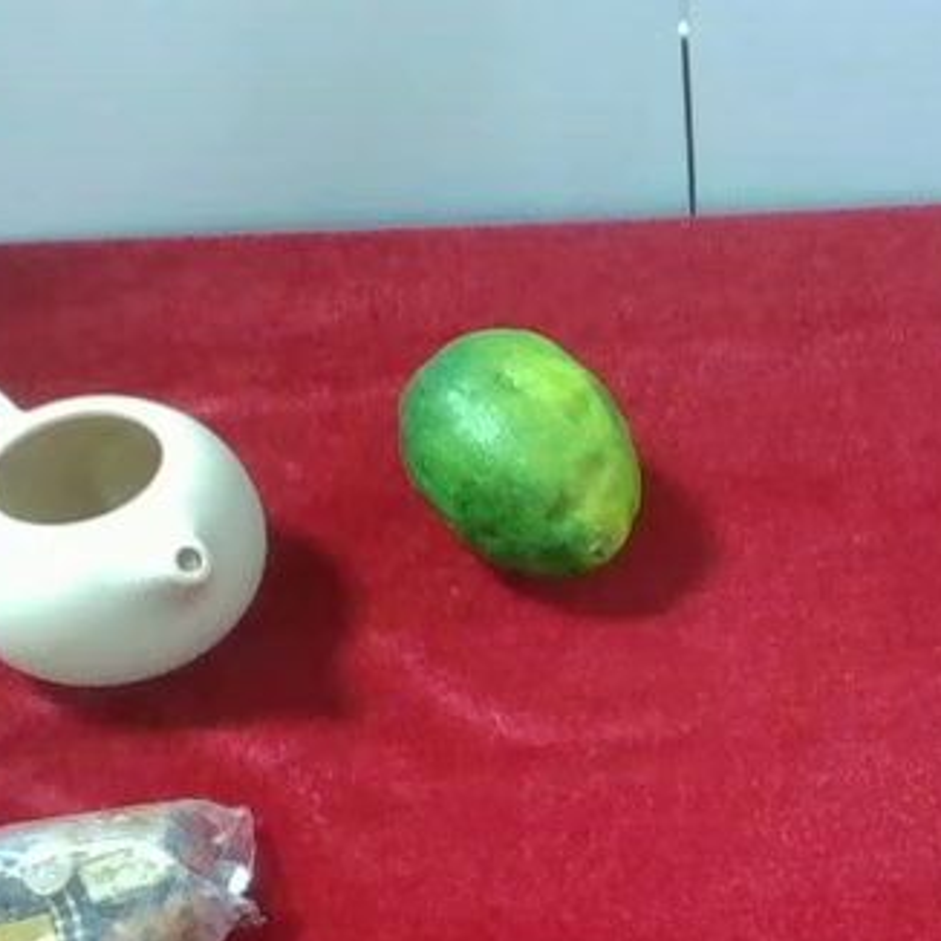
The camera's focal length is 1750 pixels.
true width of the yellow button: not in frame
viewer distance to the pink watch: not in the image
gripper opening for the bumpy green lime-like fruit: 7.8 cm
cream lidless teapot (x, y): 90,538
